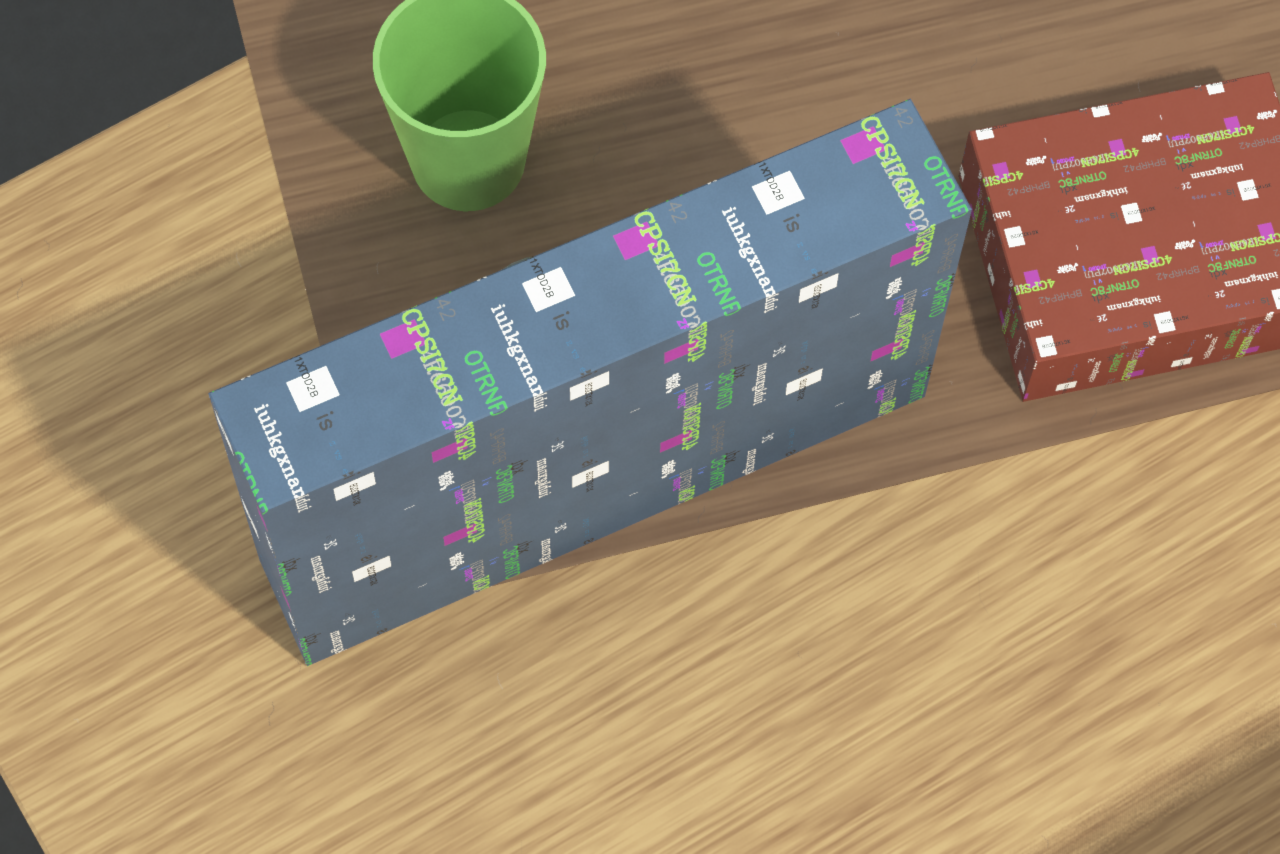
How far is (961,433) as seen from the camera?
1488 millimetres

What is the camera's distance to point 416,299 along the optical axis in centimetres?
150.9

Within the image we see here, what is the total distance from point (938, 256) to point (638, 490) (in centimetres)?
18.4

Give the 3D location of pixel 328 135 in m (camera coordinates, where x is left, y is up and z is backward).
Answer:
(0.148, 0.138, -1.539)

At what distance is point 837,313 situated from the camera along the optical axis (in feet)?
4.400

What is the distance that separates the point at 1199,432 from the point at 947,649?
0.520 feet

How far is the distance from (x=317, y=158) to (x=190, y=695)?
268 mm

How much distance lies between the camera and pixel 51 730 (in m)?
1.433

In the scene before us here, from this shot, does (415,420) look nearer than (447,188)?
Yes

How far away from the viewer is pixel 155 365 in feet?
4.909

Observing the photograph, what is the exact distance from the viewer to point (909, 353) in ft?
4.685

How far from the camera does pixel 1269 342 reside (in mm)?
1492

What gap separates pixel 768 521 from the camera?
147.2cm

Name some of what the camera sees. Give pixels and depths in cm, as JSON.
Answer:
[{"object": "box", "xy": [596, 381], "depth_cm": 128.7}]

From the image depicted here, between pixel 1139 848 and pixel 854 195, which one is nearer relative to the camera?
pixel 854 195

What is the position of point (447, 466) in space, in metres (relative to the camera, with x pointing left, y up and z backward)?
(0.077, -0.016, -1.298)

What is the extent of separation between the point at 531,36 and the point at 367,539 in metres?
0.258
